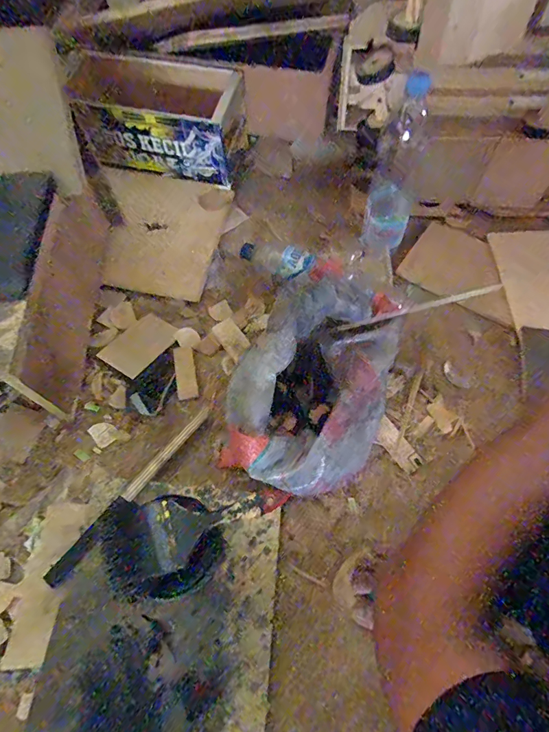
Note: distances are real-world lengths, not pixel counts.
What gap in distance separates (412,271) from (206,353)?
44.6 centimetres

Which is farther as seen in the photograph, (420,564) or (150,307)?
(150,307)

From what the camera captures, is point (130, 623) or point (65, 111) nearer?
point (130, 623)

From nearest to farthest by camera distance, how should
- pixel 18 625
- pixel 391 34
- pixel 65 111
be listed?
pixel 18 625 < pixel 391 34 < pixel 65 111

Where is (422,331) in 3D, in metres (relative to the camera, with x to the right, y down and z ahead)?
(0.280, -0.066, 0.766)

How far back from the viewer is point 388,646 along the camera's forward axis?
0.550m

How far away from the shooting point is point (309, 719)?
51.4 centimetres

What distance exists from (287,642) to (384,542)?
19.4 cm

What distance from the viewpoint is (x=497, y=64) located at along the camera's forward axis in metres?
0.625

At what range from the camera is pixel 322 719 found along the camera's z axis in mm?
516

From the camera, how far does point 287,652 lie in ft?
1.799

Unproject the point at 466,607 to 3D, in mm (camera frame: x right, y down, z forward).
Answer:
(266, 334, 560)

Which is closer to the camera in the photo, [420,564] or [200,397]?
[420,564]

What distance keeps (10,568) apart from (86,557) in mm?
105

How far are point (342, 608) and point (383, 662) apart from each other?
79 millimetres

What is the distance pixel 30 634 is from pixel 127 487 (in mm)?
211

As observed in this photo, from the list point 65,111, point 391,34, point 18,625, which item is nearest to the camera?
point 18,625

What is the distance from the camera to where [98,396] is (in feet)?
2.284

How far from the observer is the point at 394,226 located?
31.67 inches

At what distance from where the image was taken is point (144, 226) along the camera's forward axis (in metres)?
0.819

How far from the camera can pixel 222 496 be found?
619 millimetres

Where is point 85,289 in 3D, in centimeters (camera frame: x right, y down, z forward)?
(-35.6, -14.4, 76.1)

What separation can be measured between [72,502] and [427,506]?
0.546 m
